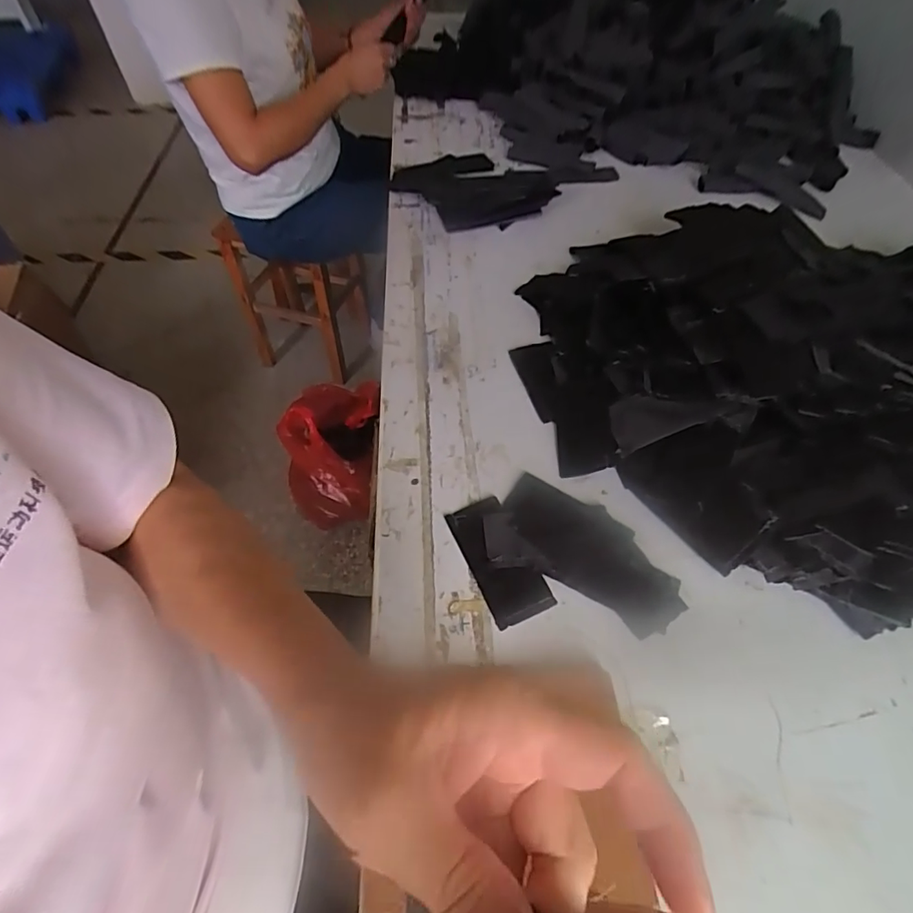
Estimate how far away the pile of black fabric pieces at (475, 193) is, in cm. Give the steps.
Edges: (391, 190), (555, 183)
Physical size ~ 26.8 cm
Apparent size = sqrt((555 - 391)**2 + (190 - 183)**2) = 164 px
Focal length ~ 510 px
Distance from the camera = focal length * physical size / apparent size = 510 * 26.8 / 164 = 83.3 cm
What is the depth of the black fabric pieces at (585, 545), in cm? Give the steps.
Edges: (486, 515), (678, 616)
Physical size ~ 19.3 cm
Apparent size = sqrt((678 - 486)**2 + (616 - 515)**2) = 217 px
Distance from the camera = focal length * physical size / apparent size = 510 * 19.3 / 217 = 45.4 cm
